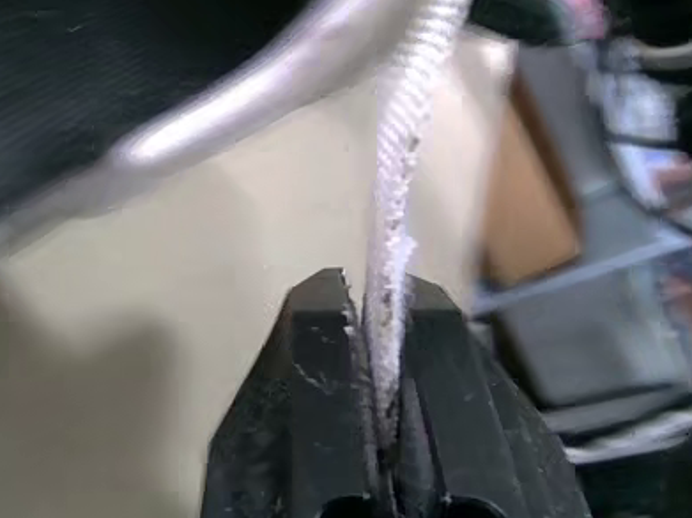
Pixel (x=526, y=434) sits 2.7 inches from the camera.
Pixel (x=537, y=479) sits 2.5 inches from the camera.
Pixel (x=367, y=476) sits 2.4 inches from the camera.
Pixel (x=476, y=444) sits 2.5 inches from the camera.
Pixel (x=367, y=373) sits 2.9 inches from the camera.
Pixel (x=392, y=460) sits 2.8 inches from the camera.
